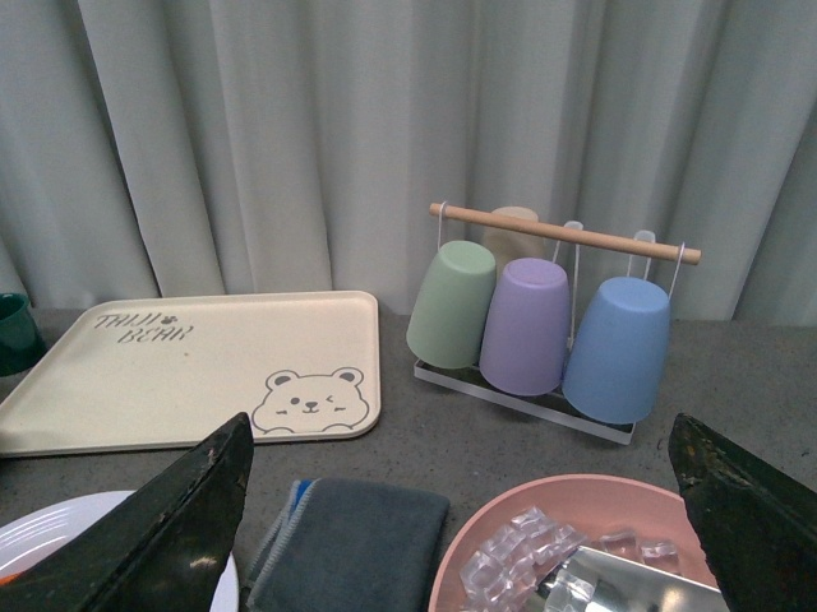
fingertip distance (the cup rack seen at x=549, y=407) = 42 centimetres.
gap fingertips the plate seen at x=29, y=538 = 42 centimetres.
